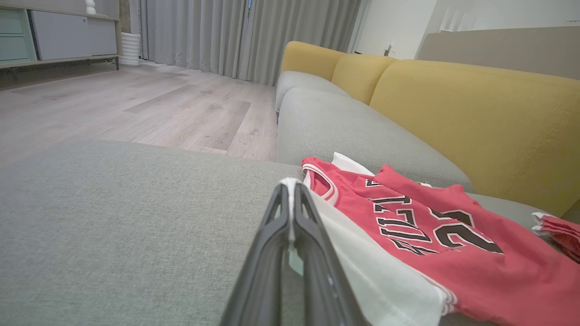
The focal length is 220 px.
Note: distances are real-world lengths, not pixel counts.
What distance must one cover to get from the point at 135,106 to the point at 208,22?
2198 millimetres

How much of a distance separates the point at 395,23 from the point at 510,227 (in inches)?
91.56

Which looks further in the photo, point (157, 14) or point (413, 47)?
point (157, 14)

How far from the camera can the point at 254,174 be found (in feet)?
1.097

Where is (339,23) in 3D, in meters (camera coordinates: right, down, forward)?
(0.681, -2.106, 3.053)

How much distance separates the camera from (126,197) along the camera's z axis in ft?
0.794

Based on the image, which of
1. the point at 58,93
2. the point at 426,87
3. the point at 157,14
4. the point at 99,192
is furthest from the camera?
the point at 157,14

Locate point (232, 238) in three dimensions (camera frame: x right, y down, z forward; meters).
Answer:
(-0.057, 0.064, 0.217)

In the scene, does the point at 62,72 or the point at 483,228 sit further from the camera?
the point at 62,72

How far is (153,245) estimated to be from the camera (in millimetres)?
194

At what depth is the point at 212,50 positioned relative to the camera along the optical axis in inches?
123.14

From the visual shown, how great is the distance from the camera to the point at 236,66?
3.242 m

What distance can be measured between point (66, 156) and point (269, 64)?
11.015ft

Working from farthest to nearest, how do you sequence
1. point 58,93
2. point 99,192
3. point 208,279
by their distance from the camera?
point 58,93 → point 99,192 → point 208,279

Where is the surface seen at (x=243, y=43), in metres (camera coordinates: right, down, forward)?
(-0.670, -1.843, 3.107)

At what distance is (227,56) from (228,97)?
1.390 metres

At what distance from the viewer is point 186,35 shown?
300.6 centimetres

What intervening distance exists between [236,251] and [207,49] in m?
3.626

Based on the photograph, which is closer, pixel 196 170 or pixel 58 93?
pixel 196 170

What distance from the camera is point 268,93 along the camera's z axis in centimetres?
282.2

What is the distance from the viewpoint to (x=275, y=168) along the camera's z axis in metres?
0.370

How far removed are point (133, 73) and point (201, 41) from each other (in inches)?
47.65

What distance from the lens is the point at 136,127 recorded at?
121.7 cm
